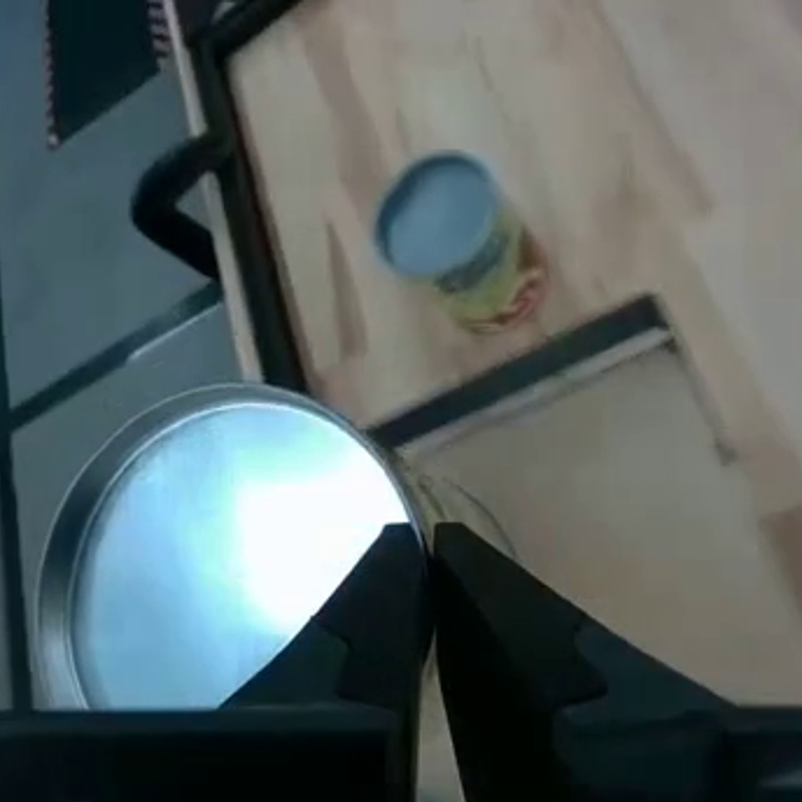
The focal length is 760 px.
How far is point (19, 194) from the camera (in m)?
2.292
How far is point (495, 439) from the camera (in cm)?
24.2
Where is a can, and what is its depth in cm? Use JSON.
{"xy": [453, 243], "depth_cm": 35.2}
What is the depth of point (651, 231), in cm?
38.6
